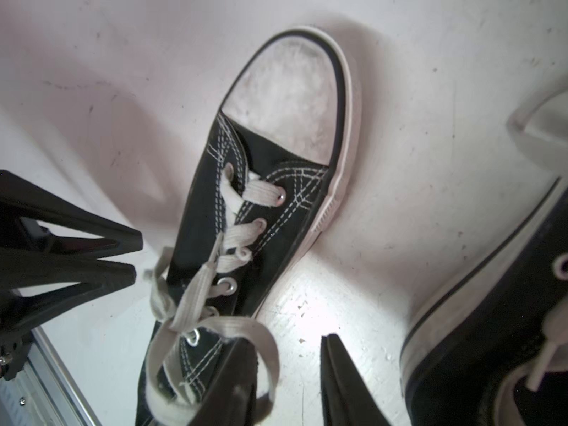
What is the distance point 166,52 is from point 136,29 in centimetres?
4.2

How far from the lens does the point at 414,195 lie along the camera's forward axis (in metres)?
0.124

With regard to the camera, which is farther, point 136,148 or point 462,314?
point 136,148

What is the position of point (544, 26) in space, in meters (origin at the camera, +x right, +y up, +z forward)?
(0.117, 0.078, 0.102)

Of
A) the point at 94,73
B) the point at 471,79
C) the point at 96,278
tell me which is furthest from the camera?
the point at 94,73

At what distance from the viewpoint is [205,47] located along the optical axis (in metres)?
0.173

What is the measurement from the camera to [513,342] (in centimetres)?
9.0

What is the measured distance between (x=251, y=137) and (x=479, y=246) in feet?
0.404

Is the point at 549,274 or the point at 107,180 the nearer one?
the point at 549,274

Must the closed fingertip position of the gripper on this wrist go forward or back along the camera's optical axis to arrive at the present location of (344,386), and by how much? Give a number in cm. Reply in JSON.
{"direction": "back", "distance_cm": 2.9}

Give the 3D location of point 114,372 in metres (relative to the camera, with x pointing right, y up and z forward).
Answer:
(-0.161, -0.142, 0.234)

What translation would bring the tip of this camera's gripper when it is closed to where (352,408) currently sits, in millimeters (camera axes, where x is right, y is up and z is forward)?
(13, 5, -36)

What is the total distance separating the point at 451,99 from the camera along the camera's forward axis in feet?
0.379

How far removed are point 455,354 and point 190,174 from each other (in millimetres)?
184

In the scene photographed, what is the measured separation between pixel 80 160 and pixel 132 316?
0.492 ft

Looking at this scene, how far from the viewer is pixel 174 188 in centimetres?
19.1

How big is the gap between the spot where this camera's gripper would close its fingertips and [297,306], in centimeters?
6.1

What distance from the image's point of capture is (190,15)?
0.584 ft

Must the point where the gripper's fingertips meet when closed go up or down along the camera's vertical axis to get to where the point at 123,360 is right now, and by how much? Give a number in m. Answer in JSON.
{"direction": "down", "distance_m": 0.078}

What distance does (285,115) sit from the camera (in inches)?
4.31

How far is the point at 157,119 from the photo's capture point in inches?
7.67

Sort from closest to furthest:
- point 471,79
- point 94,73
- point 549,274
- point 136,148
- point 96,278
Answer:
point 549,274 → point 471,79 → point 96,278 → point 136,148 → point 94,73

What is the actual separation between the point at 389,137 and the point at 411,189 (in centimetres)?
2.9

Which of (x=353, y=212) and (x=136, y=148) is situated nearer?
(x=353, y=212)

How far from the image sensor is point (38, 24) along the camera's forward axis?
26.3 cm

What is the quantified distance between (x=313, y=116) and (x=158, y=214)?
155mm

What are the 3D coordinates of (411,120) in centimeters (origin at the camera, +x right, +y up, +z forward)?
(6.7, 4.6, 12.2)
